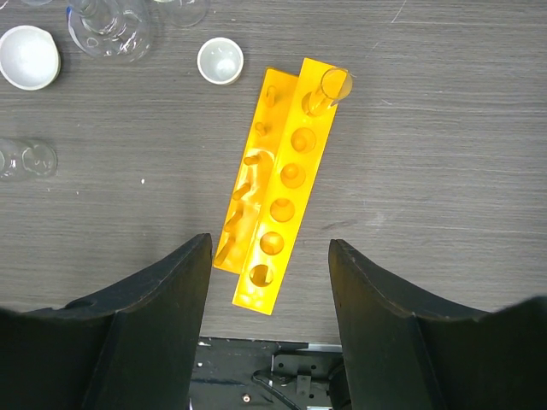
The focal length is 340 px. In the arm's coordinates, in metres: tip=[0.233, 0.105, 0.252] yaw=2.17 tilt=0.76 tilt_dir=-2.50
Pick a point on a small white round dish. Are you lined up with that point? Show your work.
Small white round dish: pixel (29, 55)
Where the gripper would land, going straight down: (278, 206)
Gap right in the picture ≈ -0.273 m
Gap up in the picture ≈ 0.154 m
Picture right, in the arm's axes = (cos(yaw), sin(yaw)) = (cos(2.17), sin(2.17)) = (-0.564, 0.826)
Picture up, in the arm's axes = (-sin(yaw), cos(yaw)) = (-0.826, -0.564)
Move = gap right × picture right + gap up × picture up = -0.273 × (-0.564, 0.826) + 0.154 × (-0.826, -0.564) = (0.027, -0.312) m
Target = tip + move = (0.233, 0.105) + (0.027, -0.312) = (0.260, -0.207) m
Distance to move = √(0.027² + (-0.312)²) = 0.313 m
Lined up (within 0.02 m)? 0.313 ≥ 0.02, so no
